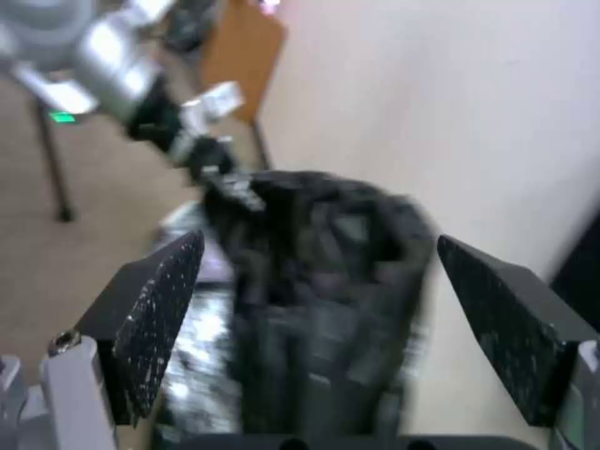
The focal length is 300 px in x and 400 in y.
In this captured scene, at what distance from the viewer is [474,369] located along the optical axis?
19.81 inches

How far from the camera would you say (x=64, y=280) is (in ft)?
2.00

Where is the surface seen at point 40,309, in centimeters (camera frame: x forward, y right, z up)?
(55.3, -47.7, -11.7)

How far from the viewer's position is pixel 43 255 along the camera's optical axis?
24.25 inches

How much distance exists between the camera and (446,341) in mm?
550

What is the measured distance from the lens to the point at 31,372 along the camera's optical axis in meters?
0.49

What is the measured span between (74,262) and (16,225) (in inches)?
4.90

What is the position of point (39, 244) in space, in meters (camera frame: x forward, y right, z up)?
(0.626, -0.544, -0.030)

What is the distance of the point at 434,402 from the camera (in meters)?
0.55

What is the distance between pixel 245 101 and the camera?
174.5cm

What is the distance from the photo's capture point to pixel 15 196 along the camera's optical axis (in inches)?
26.07

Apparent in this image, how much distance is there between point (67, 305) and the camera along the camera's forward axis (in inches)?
22.88

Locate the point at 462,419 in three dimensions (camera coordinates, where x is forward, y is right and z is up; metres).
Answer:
(0.505, 0.272, -0.245)
